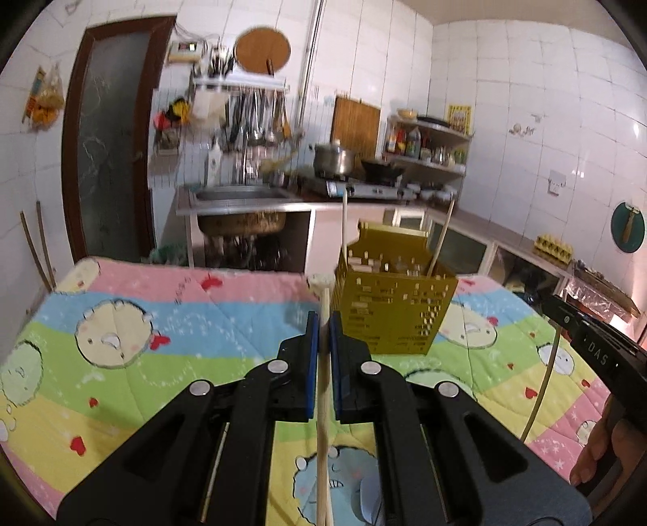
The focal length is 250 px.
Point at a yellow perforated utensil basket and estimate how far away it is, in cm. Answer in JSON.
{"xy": [385, 296], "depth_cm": 29.2}
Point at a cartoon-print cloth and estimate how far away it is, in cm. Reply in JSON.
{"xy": [122, 336], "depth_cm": 25.5}
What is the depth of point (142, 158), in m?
1.08
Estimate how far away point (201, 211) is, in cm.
88.4
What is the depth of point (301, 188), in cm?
147.2
